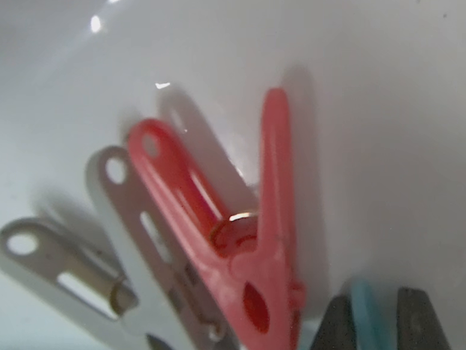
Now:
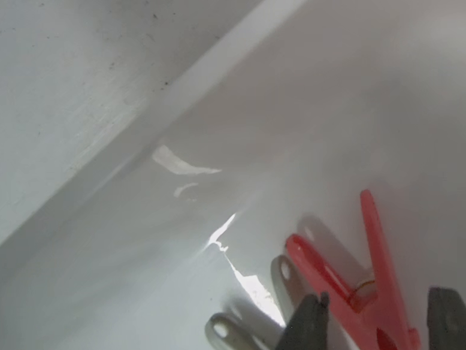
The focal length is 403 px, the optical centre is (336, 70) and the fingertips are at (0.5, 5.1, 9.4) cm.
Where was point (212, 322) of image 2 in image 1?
[7, 234]
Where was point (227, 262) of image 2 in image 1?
[45, 144]
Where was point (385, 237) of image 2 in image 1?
[292, 158]
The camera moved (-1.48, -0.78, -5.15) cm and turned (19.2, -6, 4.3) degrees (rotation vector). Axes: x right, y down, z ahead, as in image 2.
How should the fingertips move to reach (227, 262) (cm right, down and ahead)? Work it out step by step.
Match in image 1: (45, 144)
Lens distortion: small
Corrected for the turn = (45, 144) rotated by (-19.2, 6, -4.3) degrees = (83, 310)
Shift in x = 83 - 227 = -144 px
Pixels from centre = 83 - 336 = -253 px
Depth = (focal length * move right - pixels from centre * move ahead) / shift = (403 * (-1.48) - (-253) * (-5.15)) / (-144) = (-596.44 - 1302.95) / (-144) = -1899.39 / (-144) = 13.2 cm
Right of the camera ≈ -3.6 cm
Down from the camera ≈ 5.9 cm
Offset = (right, down, depth) - fingertips = (-3.6, 5.9, 13.2) - (0.5, 5.1, 9.4) = (-4.1, 0.8, 3.8) cm
Between the fingers? no
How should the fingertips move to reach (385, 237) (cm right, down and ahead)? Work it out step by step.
Match in image 1: (292, 158)
Lens distortion: small, but non-square pixels can throw off triangulation
Depth by eye ≈ 13.4 cm
Right of the camera ≈ 1.6 cm
Down from the camera ≈ 5.1 cm
Offset = (right, down, depth) - fingertips = (1.6, 5.1, 13.4) - (0.5, 5.1, 9.4) = (1.1, 0.0, 4.0) cm
Between the fingers? no
